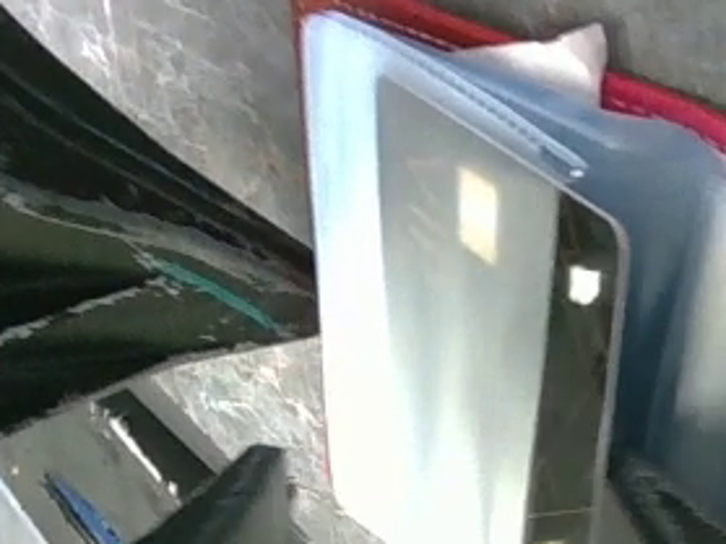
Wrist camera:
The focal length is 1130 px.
What's the z-distance of point (545, 170) from the camera in centimetres? Just the number. Answer: 13.0
depth check: point (217, 277) vs point (456, 240), which is farther Answer: point (217, 277)
How far does the camera sit from point (11, 402) in centimetres? Just the number. Answer: 18.6
Point (552, 279) is how far from the camera in centimetres? Just the number. Answer: 13.5
Guess how far point (526, 316) is from the lens. Use centimetres. Just the number. Answer: 14.1
how far between point (217, 277) and point (545, 170)
Use centimetres. Just the number. Answer: 7.0
